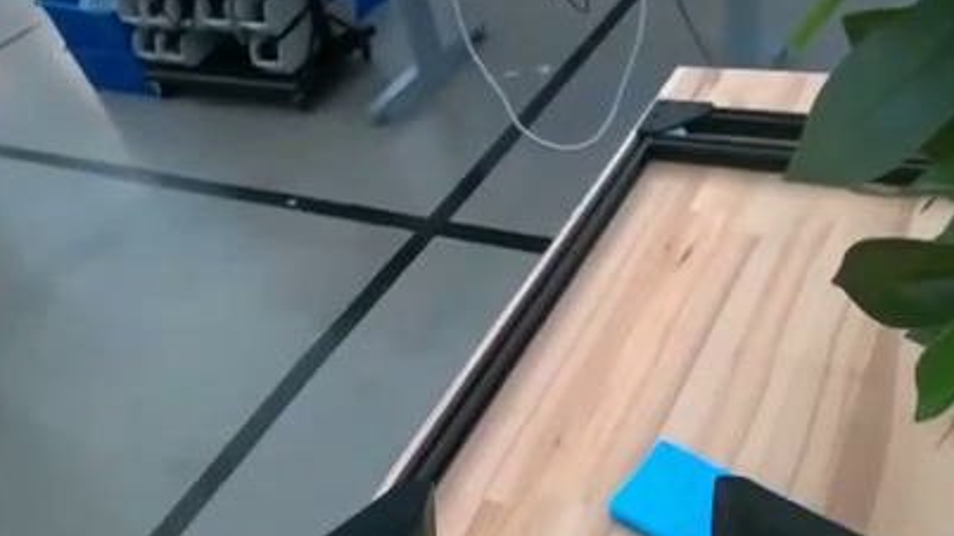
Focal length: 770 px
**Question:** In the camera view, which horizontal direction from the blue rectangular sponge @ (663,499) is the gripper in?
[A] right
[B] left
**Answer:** [B]

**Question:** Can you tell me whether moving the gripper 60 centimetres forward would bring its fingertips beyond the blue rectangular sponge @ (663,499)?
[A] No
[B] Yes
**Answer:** [B]

